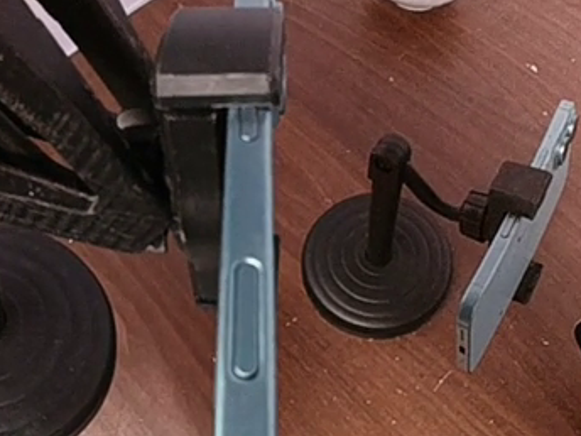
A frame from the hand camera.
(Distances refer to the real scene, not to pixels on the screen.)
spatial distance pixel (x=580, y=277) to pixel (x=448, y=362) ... 0.128 meters
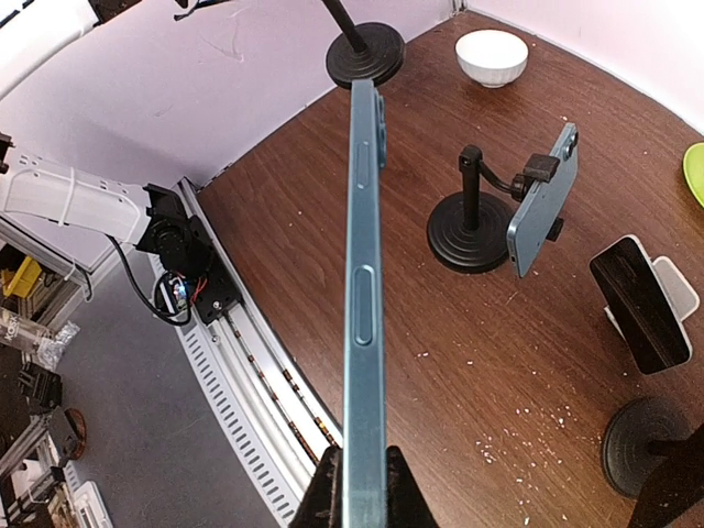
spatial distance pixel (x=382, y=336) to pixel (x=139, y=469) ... 0.554 meters
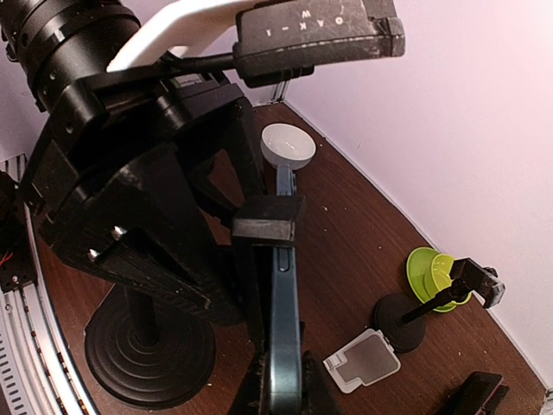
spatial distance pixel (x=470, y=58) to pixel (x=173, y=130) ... 0.600 meters
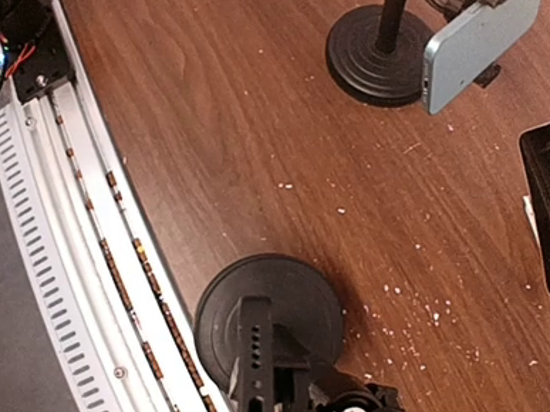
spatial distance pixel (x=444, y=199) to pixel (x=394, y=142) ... 0.068 meters
